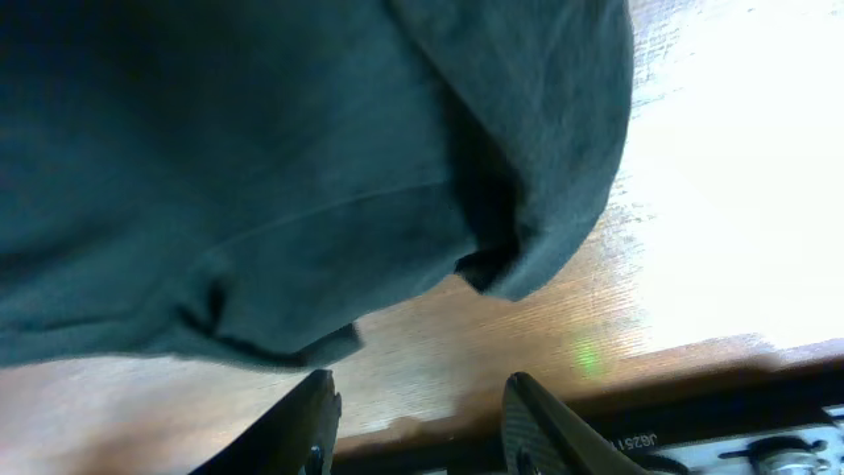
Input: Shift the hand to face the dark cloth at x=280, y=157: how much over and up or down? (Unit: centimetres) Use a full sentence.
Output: You point straight at the dark cloth at x=280, y=157 after moving 5.1 centimetres left and 3.2 centimetres up.
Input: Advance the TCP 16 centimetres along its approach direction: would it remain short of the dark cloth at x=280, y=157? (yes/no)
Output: No
